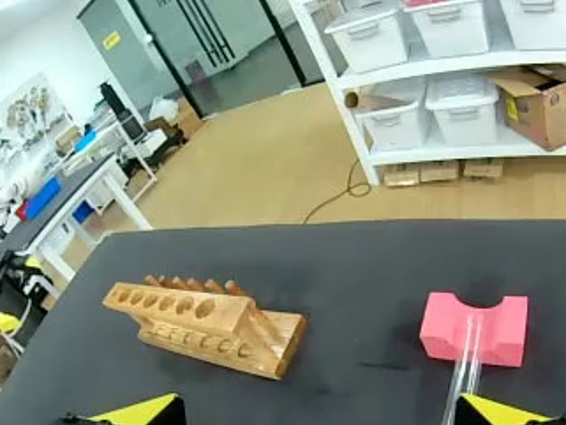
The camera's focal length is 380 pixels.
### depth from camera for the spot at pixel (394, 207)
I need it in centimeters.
approx. 164.2 centimeters

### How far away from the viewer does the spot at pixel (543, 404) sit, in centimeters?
approx. 19.2 centimeters

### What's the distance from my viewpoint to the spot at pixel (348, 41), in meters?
approx. 1.359 meters

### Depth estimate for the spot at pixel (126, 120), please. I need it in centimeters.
approx. 364.0 centimeters

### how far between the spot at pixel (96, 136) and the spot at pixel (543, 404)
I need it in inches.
approx. 144.4 inches

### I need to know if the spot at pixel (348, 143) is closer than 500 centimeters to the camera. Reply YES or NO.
YES

